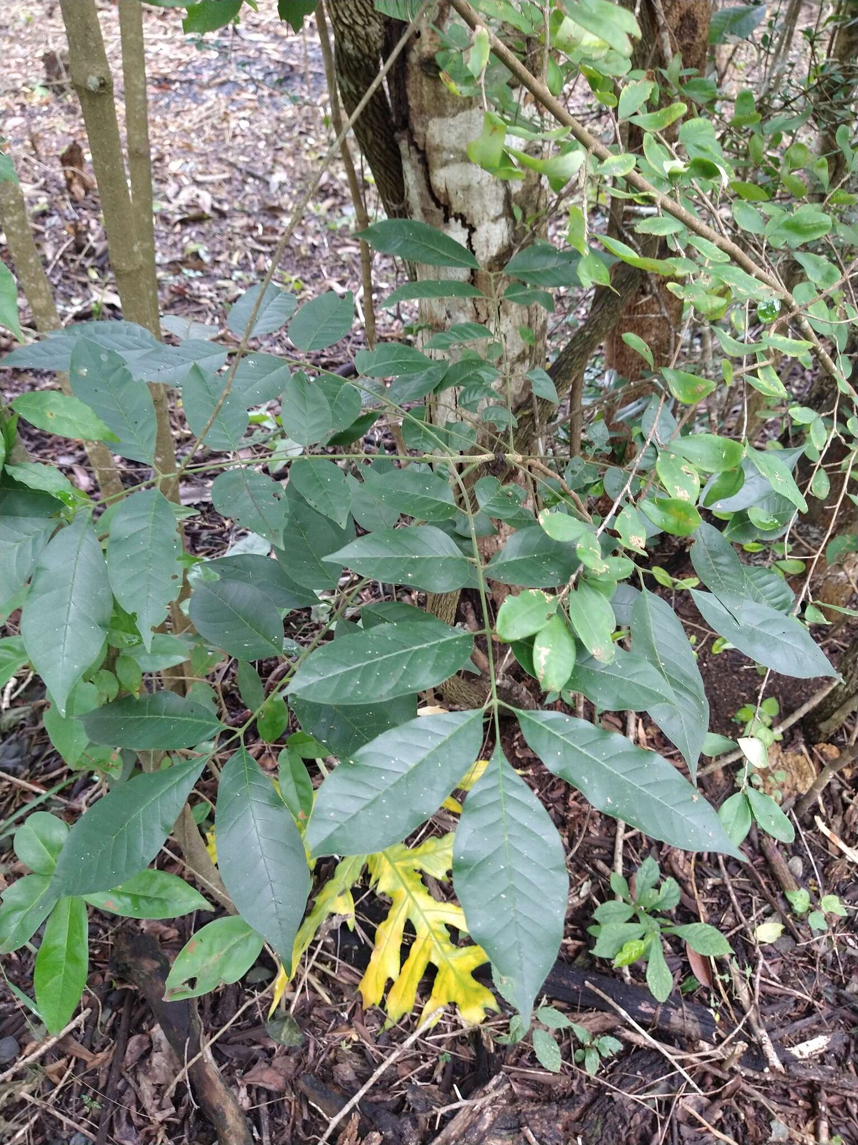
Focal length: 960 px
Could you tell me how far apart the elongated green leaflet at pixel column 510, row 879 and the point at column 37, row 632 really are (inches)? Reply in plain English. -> Best guess: 10.1 inches.
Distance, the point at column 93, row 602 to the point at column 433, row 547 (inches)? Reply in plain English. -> About 7.0 inches.
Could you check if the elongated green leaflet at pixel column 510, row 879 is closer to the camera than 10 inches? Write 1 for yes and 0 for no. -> 0
